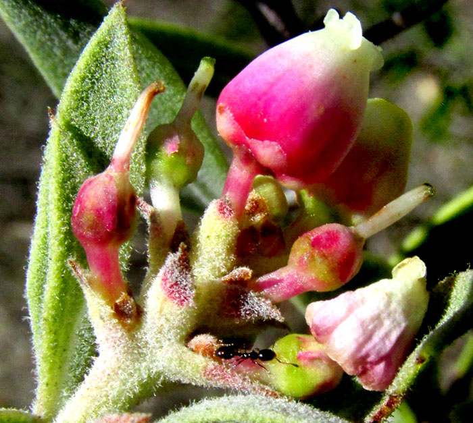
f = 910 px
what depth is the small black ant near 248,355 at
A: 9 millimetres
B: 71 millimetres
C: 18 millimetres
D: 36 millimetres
D
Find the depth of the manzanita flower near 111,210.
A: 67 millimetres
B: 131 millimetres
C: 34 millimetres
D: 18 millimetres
C
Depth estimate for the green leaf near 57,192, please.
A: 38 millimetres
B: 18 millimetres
A
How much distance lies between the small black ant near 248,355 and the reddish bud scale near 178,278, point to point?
4 millimetres
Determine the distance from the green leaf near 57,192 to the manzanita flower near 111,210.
4 millimetres
